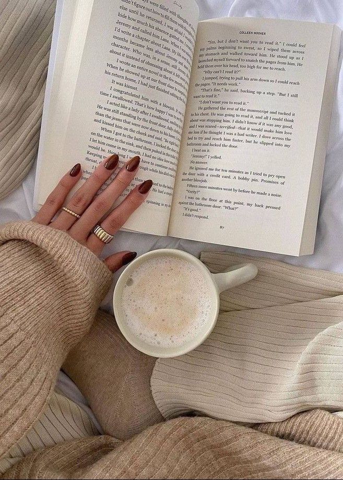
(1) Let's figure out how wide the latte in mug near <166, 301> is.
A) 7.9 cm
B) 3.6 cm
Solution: A) 7.9 cm
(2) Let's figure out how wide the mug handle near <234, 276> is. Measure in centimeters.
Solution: 1.7 cm
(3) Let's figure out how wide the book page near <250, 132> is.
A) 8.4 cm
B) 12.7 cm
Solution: B) 12.7 cm
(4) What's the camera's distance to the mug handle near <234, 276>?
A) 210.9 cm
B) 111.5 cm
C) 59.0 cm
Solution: C) 59.0 cm
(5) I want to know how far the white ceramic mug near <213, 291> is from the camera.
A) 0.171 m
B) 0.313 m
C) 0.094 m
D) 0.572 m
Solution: D) 0.572 m
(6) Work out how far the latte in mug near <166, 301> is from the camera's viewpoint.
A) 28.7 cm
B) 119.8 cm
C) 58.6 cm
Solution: C) 58.6 cm
